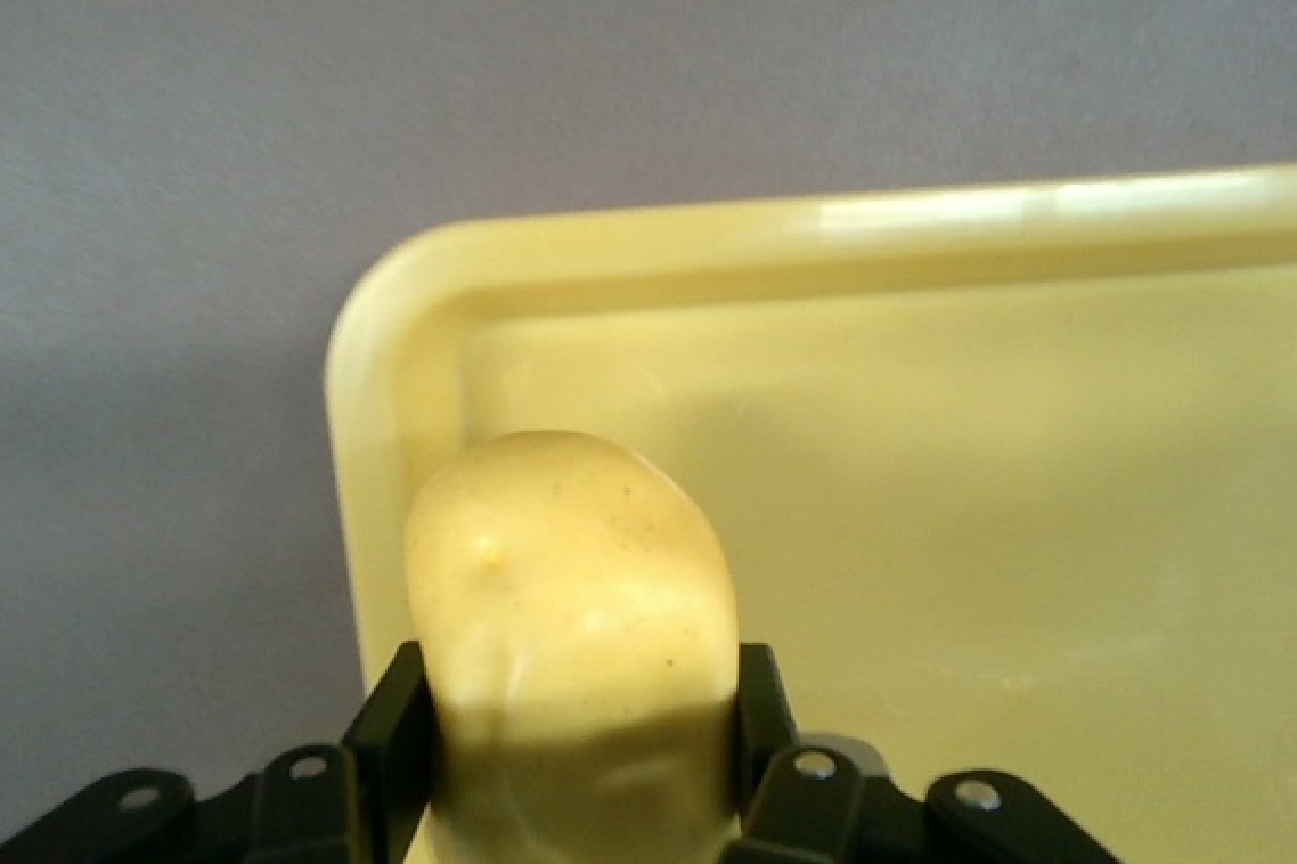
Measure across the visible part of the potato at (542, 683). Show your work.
Real size ~ 4.7 cm
Edges: (432, 691), (735, 670)
Apparent size = sqrt((735 - 432)**2 + (691 - 670)**2) = 304 px
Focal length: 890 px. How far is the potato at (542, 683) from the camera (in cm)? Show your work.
Distance from the camera = focal length * real size / apparent size = 890 * 4.7 / 304 = 13.8 cm
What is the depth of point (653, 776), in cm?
13.3
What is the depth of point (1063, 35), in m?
0.220
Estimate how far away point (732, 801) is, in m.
0.140
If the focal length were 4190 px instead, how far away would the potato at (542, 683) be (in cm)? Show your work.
Distance from the camera = focal length * real size / apparent size = 4190 * 4.7 / 304 = 64.8 cm
